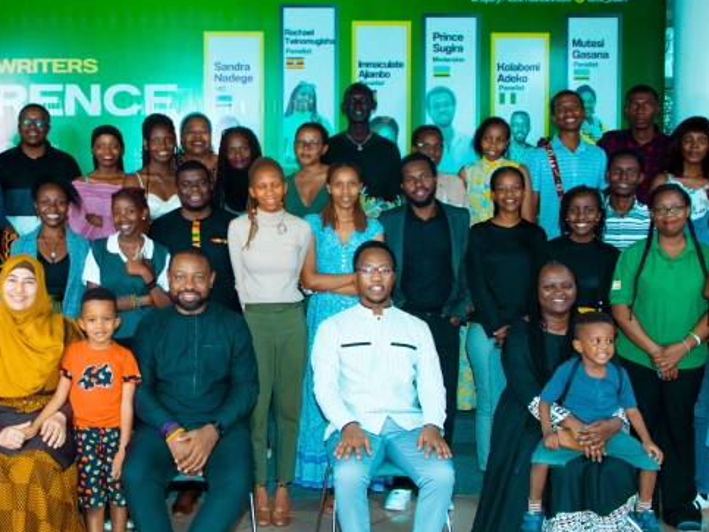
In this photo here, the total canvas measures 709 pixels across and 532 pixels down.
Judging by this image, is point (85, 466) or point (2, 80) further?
point (2, 80)

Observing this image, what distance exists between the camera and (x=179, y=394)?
3.95m

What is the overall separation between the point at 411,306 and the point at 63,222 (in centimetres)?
172

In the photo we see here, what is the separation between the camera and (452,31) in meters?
7.19

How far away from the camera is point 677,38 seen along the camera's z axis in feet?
24.1

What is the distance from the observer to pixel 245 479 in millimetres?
3829

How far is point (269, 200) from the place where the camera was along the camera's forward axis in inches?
178

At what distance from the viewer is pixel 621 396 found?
13.7 ft

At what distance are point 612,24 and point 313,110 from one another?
2276 millimetres

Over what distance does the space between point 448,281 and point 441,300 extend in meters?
0.10

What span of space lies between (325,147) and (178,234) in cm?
117

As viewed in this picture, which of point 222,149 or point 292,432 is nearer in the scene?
point 292,432

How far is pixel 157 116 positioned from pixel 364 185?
1270 millimetres

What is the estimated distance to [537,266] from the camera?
4.75 meters

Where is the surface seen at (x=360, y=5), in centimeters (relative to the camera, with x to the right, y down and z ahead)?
(4, -191, 710)

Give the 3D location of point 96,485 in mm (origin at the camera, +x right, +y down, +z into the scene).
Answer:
(-1035, 881, 3849)

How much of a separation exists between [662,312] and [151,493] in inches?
99.9

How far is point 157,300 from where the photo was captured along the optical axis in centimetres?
449

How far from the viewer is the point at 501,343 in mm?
4854

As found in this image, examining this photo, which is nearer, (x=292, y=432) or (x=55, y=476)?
(x=55, y=476)

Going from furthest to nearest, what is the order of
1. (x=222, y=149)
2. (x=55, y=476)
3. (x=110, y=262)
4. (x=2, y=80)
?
1. (x=2, y=80)
2. (x=222, y=149)
3. (x=110, y=262)
4. (x=55, y=476)

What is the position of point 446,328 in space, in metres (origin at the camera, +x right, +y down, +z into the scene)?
(0.44, 0.30, 4.91)

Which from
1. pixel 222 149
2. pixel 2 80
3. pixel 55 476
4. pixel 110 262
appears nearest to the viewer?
pixel 55 476
